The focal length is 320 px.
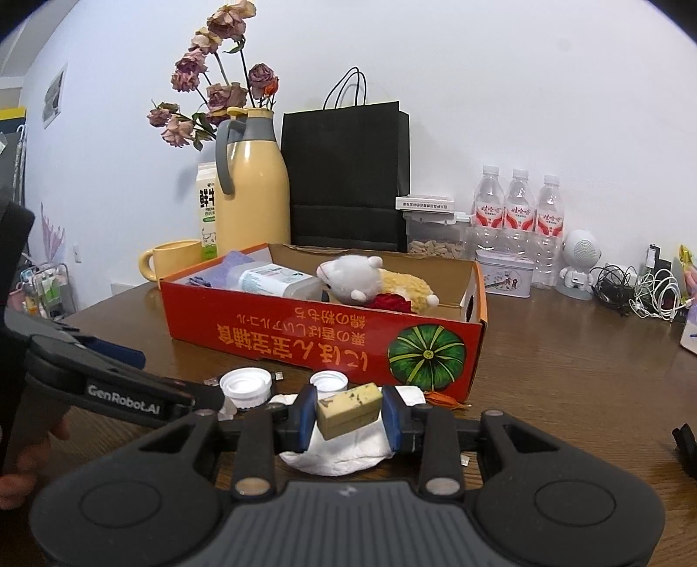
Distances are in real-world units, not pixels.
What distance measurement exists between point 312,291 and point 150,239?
36.78 inches

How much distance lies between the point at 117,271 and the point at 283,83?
3.263 ft

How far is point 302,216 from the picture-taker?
0.62 metres

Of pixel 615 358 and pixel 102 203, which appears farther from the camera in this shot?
pixel 102 203

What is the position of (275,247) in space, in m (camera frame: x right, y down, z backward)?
(-0.118, -0.108, -0.502)

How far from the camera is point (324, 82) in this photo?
600 mm

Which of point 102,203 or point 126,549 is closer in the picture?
point 126,549

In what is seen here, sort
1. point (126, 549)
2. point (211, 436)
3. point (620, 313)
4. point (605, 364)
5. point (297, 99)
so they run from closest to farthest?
point (126, 549) → point (211, 436) → point (605, 364) → point (620, 313) → point (297, 99)

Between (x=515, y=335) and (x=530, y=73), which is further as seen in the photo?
(x=530, y=73)

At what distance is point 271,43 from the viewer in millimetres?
590

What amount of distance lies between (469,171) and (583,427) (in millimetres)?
540

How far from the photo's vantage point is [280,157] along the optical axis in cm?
51.3

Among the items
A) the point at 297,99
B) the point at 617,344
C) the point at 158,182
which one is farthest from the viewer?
the point at 158,182

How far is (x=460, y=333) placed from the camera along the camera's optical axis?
21.8 cm

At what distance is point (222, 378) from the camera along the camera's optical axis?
241 mm

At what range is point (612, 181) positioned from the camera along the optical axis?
46.1cm

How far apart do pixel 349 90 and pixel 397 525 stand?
76.1cm

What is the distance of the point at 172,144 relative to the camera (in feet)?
1.74

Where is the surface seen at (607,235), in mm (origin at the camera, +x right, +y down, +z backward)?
(543, -167, -507)

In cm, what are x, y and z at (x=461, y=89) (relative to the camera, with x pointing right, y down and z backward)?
(23.0, -45.9, -51.5)

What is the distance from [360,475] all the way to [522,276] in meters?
0.45

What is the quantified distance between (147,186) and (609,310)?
51.82 inches

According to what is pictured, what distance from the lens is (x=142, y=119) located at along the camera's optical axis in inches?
31.54
